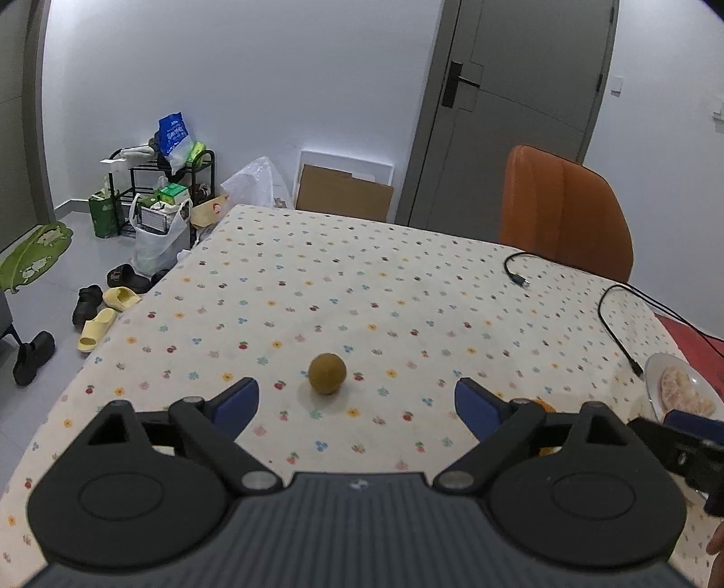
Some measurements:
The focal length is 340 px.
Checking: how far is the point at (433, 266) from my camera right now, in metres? 0.385 m
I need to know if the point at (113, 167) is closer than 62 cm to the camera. no
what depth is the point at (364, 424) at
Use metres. 0.207 m
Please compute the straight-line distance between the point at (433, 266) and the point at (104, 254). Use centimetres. 188.0 cm
